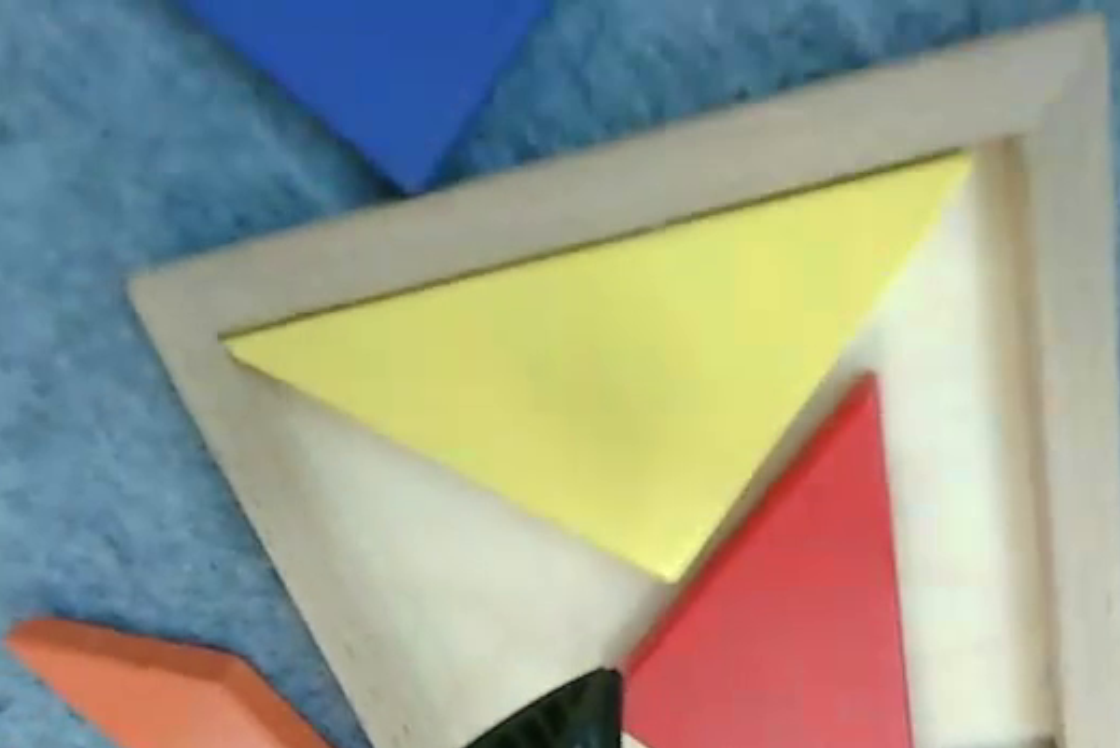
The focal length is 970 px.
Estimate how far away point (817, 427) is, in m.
0.13
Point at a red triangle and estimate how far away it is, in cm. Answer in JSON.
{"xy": [806, 671], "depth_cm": 14.8}
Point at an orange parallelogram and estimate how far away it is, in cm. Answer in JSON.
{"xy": [182, 723], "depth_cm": 16.7}
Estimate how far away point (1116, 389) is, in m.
0.12
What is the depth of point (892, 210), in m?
0.11
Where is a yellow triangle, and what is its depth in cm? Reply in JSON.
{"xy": [621, 389], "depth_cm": 12.7}
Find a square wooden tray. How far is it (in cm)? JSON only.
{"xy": [1071, 434], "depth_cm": 12.6}
